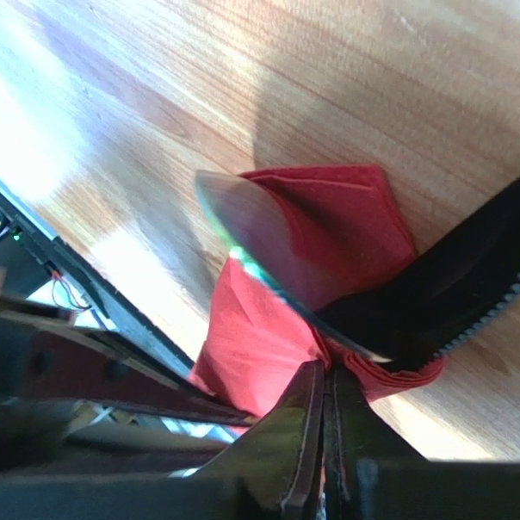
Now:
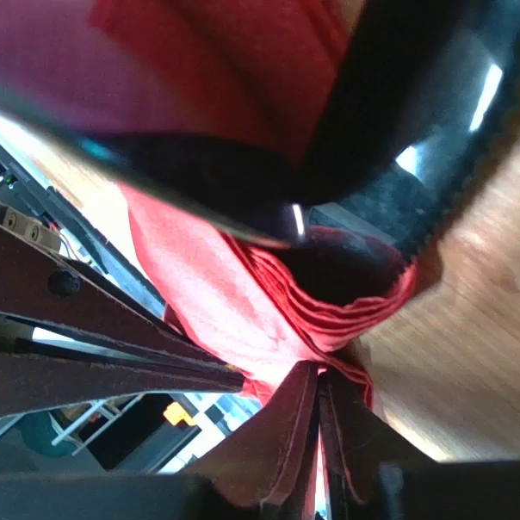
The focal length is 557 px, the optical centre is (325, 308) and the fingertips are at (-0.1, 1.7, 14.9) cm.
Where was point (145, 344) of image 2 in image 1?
[181, 409]
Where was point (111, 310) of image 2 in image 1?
[152, 385]
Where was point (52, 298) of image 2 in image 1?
[104, 382]
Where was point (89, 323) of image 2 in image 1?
[134, 397]
